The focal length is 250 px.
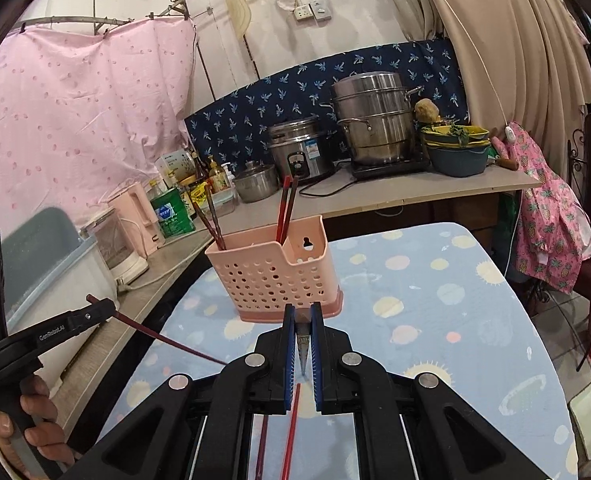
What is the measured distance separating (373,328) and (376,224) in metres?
0.470

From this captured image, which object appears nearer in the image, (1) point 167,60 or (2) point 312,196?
(2) point 312,196

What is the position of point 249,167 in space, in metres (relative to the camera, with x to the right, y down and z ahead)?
(-0.192, -0.299, 0.979)

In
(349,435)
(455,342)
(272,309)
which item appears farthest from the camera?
(272,309)

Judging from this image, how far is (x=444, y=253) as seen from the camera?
40.3cm

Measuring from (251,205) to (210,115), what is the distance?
0.647 meters

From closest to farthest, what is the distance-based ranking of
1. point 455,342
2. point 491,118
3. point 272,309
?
point 455,342, point 272,309, point 491,118

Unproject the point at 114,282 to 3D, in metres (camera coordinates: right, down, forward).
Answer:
(-0.443, 0.097, 0.478)

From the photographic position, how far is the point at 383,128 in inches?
27.85

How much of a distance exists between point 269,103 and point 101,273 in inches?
40.54

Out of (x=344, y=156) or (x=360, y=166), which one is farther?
(x=344, y=156)

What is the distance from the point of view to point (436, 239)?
45.2 centimetres

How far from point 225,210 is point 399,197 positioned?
2.092ft

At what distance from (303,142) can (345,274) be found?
24.26 inches

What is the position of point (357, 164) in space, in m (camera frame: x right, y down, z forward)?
(0.225, -0.280, 0.858)

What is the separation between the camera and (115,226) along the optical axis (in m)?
0.662

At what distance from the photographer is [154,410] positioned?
4.7 cm

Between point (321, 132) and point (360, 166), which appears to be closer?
point (360, 166)

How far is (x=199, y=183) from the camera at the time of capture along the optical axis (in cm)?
106.4

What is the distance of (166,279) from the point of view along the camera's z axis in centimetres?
53.7

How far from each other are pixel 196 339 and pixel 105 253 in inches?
21.49

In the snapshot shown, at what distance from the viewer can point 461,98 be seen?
76.4 centimetres

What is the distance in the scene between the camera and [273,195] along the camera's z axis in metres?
0.980
